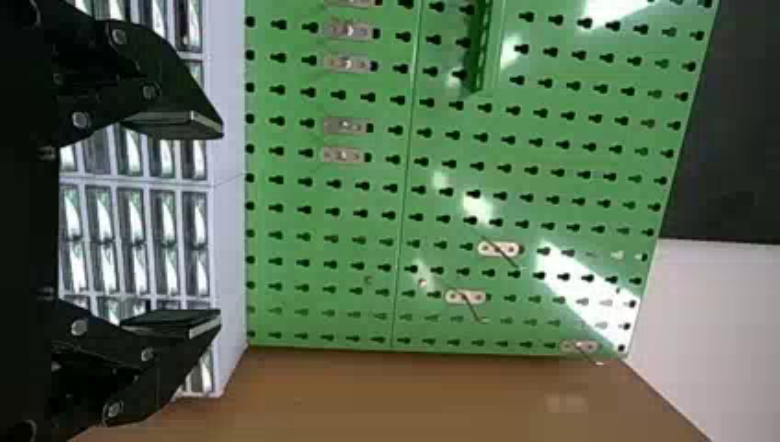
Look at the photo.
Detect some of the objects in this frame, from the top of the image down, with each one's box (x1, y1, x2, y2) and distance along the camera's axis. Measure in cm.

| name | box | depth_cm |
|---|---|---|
| green metal pegboard | [247, 0, 717, 357] | 79.0 |
| green metal bracket | [462, 0, 508, 92] | 68.1 |

